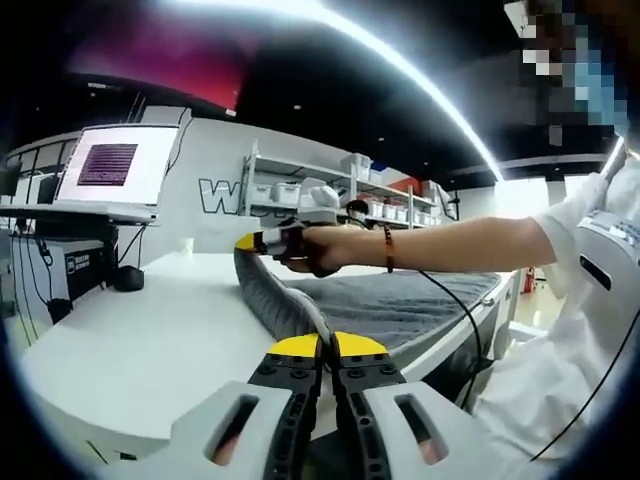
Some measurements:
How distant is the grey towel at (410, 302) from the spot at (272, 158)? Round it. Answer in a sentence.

The distance of the spot at (272, 158) from the grey towel at (410, 302) is about 2.5 m.

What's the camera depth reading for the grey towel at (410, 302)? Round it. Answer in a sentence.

In camera coordinates, the grey towel at (410, 302) has a depth of 0.3 m.

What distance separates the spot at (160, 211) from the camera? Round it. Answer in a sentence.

The picture puts the spot at (160, 211) at a depth of 2.0 m.

